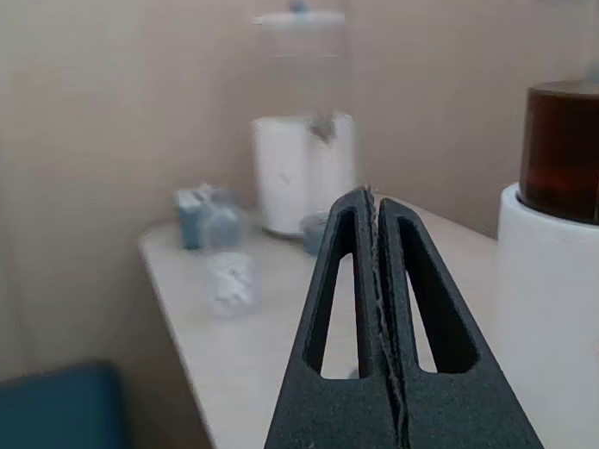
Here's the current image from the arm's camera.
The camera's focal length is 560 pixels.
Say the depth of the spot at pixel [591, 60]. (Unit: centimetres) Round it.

44 cm

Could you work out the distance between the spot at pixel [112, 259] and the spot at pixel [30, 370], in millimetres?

329 mm

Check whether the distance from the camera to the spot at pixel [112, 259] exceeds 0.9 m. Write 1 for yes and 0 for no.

1

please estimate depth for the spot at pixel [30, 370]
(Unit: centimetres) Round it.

135 cm

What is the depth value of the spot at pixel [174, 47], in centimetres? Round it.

126 cm

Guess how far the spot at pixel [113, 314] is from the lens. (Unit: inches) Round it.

55 in

